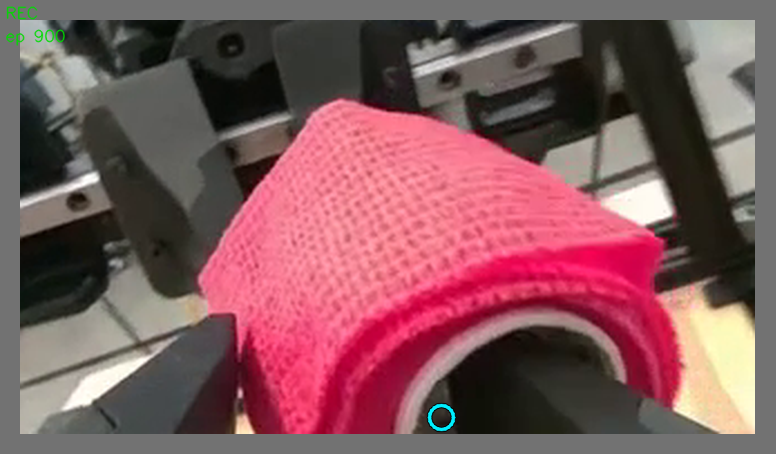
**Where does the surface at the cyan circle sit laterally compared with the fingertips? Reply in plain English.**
The side-to-side move that centers the gripper on the surface at the cyan circle is 0.4 inches to the right.

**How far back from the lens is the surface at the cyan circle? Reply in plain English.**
The surface at the cyan circle is at a depth of 3.6 inches.

